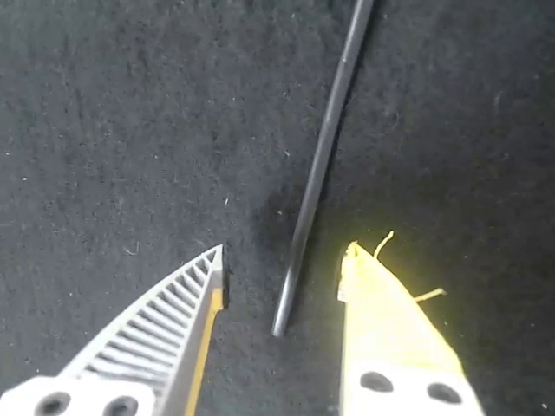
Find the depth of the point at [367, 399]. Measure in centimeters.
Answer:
7.0 cm
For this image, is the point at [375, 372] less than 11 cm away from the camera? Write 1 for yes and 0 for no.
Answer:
1
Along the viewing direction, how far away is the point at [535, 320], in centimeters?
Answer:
11.6 cm
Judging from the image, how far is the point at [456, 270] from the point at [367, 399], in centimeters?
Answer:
6.6 cm
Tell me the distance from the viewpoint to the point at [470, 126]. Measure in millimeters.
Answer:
112 mm
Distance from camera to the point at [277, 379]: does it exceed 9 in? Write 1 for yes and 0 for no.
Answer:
0
